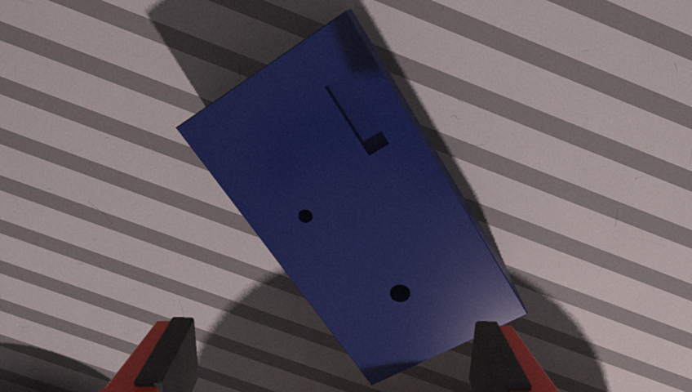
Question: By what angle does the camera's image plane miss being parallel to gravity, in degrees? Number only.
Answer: 68

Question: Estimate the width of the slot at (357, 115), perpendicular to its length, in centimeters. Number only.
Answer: 1

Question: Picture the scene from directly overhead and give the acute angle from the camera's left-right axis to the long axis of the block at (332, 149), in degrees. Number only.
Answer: 57

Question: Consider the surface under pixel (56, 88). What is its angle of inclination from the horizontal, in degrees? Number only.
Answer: 0

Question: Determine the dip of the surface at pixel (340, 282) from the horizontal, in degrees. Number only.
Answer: 0

